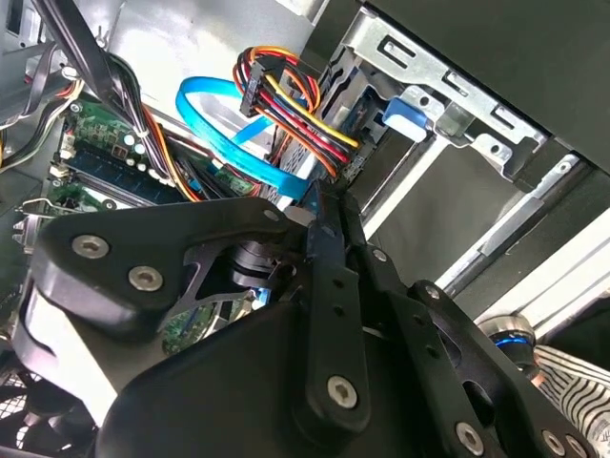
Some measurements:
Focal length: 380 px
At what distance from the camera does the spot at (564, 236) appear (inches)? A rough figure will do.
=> 6
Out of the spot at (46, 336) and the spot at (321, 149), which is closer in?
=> spot at (46, 336)
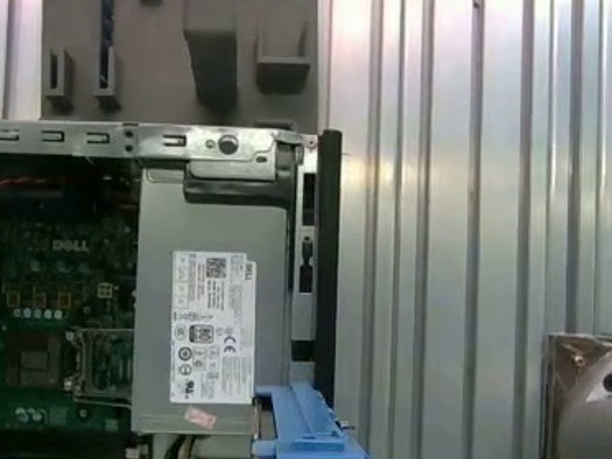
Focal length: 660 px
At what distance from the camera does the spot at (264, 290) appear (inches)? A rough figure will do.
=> 13
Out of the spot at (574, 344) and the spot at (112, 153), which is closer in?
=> spot at (112, 153)
